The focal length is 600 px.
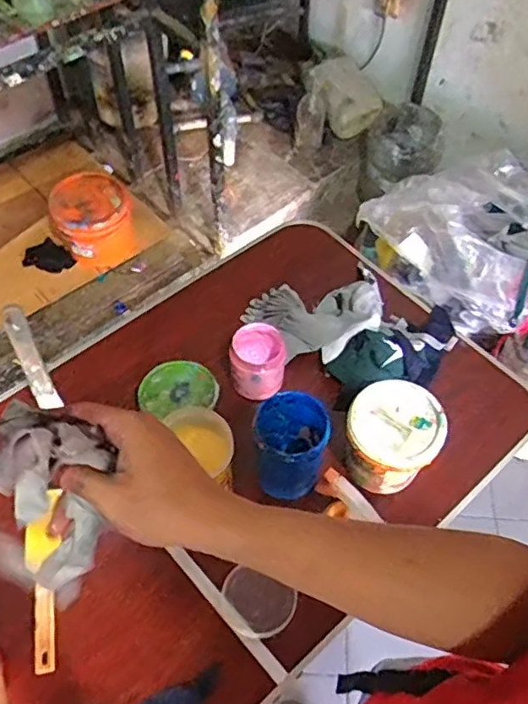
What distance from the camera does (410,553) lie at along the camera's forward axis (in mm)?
405

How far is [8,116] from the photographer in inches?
86.22

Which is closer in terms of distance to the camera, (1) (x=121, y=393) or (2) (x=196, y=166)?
(1) (x=121, y=393)

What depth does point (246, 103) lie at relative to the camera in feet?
6.867

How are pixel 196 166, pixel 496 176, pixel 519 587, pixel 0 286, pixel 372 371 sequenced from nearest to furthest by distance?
pixel 519 587 → pixel 372 371 → pixel 496 176 → pixel 0 286 → pixel 196 166

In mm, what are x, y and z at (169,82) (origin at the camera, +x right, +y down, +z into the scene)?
(-302, -862, 2019)

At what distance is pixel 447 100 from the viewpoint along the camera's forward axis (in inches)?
76.42

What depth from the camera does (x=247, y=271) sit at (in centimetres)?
114.4

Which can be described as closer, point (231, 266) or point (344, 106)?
point (231, 266)

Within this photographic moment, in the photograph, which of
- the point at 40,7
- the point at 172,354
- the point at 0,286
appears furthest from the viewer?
the point at 0,286

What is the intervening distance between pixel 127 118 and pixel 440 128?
983mm

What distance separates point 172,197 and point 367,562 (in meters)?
1.656

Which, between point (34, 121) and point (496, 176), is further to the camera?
point (34, 121)

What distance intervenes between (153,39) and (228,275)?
803 mm

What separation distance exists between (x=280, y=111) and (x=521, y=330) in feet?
4.024

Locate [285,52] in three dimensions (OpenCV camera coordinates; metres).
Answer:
(0.085, -1.125, 2.367)

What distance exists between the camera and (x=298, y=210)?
2.059m

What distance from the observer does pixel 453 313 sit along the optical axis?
1.535 meters

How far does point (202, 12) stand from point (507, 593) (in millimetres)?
1249

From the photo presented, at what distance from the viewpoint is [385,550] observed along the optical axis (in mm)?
405

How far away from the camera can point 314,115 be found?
2.067 metres

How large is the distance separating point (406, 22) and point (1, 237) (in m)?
1.442

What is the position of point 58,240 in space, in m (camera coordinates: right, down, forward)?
(-0.612, -0.329, 1.852)
